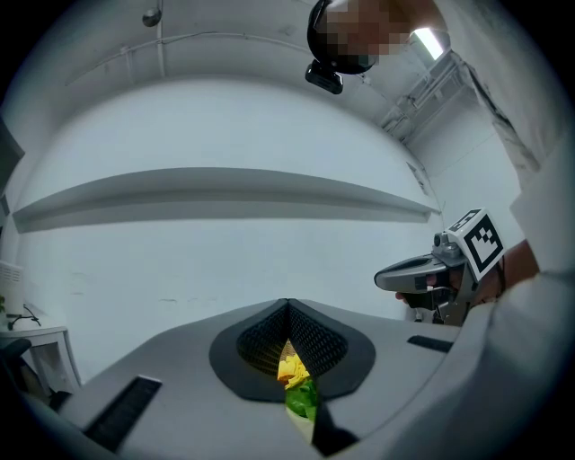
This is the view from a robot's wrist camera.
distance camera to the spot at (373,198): 93.6 centimeters
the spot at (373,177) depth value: 86.6 centimeters
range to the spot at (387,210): 107.9 centimeters
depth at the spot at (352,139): 99.5 centimeters
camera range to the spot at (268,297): 54.4 centimeters
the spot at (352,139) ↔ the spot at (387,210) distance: 71.4 centimeters
